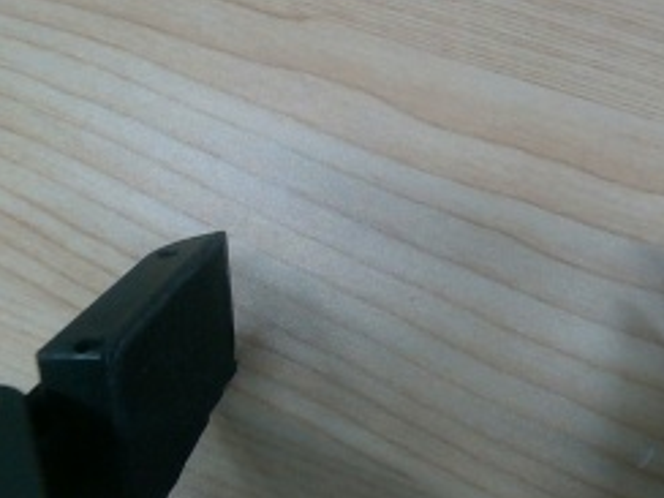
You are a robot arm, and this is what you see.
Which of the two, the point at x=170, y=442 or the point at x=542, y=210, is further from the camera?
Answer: The point at x=542, y=210
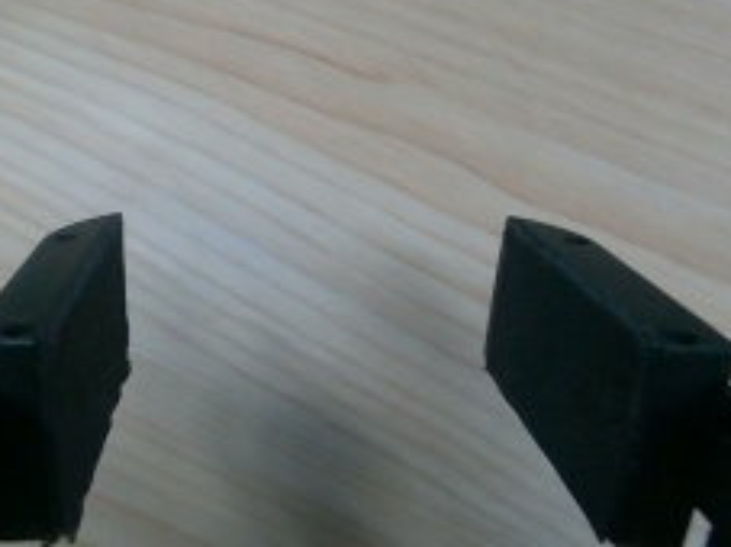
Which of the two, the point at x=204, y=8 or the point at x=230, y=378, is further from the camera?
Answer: The point at x=204, y=8
